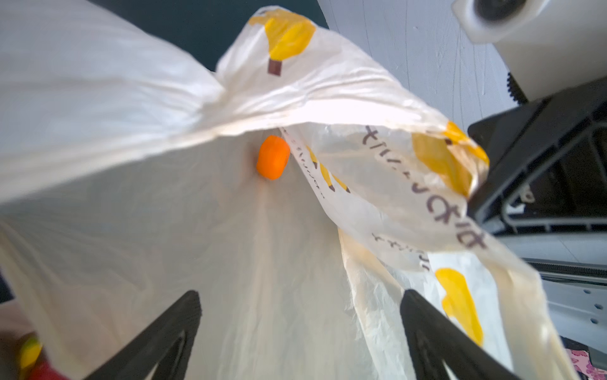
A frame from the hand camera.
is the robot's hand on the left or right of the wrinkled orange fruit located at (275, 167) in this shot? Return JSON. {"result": "right"}
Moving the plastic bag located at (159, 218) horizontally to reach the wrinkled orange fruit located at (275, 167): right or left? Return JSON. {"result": "right"}
